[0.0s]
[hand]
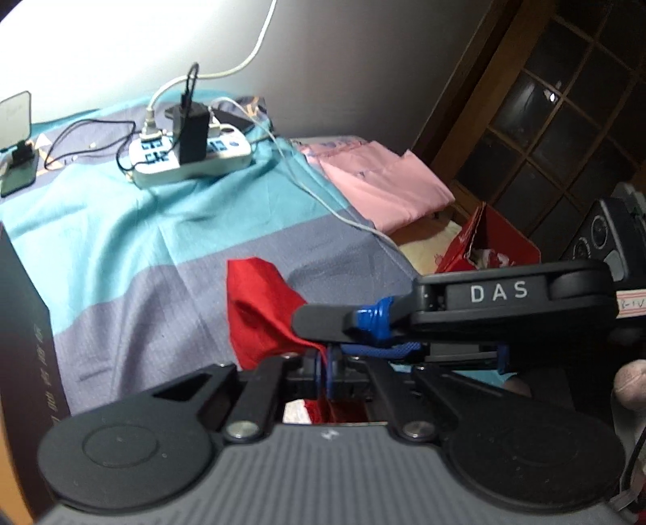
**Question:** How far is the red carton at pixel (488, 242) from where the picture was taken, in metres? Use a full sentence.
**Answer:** The image puts the red carton at pixel (488, 242) at a depth of 0.646 m.

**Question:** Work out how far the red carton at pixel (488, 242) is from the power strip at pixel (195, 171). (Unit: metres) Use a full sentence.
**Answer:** The direct distance between the red carton at pixel (488, 242) and the power strip at pixel (195, 171) works out to 0.627 m.

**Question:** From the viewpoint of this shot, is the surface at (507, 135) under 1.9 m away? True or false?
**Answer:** true

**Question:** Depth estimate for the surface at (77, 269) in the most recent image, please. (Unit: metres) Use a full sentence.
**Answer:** The surface at (77, 269) in the most recent image lies at roughly 0.212 m from the camera.

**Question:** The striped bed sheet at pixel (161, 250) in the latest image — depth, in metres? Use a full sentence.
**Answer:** From where the picture was taken, the striped bed sheet at pixel (161, 250) in the latest image is about 0.265 m away.

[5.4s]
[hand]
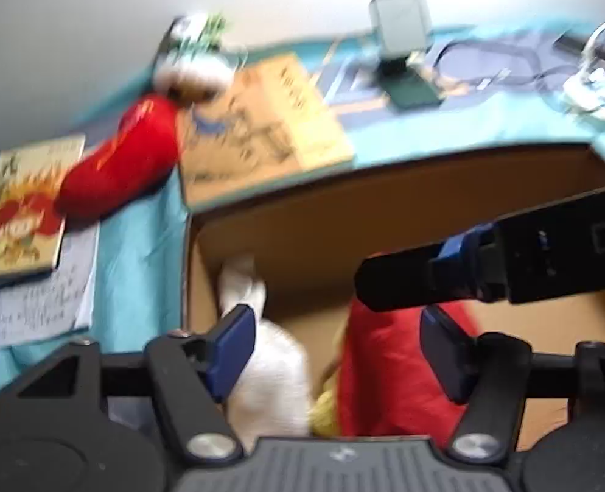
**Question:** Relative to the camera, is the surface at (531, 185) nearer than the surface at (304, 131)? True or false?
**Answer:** true

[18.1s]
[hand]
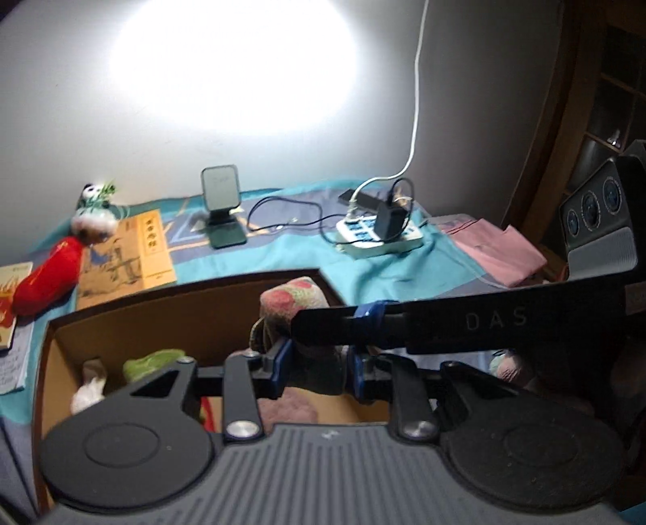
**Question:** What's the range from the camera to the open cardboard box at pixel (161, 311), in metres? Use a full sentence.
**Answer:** The estimated depth of the open cardboard box at pixel (161, 311) from the camera is 0.273 m.

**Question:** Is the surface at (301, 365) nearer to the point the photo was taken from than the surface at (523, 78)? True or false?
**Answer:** true

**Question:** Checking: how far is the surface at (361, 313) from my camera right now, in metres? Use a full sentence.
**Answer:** The camera's distance to the surface at (361, 313) comes out to 0.123 m.

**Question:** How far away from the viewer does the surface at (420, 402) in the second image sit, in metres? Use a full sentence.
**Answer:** The z-distance from the camera to the surface at (420, 402) in the second image is 0.216 m.

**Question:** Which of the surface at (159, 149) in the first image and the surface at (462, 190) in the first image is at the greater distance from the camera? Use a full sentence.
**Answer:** In terms of distance to the camera, between the surface at (159, 149) in the first image and the surface at (462, 190) in the first image the larger belongs to the surface at (462, 190) in the first image.

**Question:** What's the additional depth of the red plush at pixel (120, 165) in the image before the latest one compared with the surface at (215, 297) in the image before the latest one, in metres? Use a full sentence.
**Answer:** With the surface at (215, 297) in the image before the latest one set to zero depth, the red plush at pixel (120, 165) in the image before the latest one sits at 0.133 m.

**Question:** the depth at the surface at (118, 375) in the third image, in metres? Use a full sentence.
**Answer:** The surface at (118, 375) in the third image is at a depth of 0.272 m.

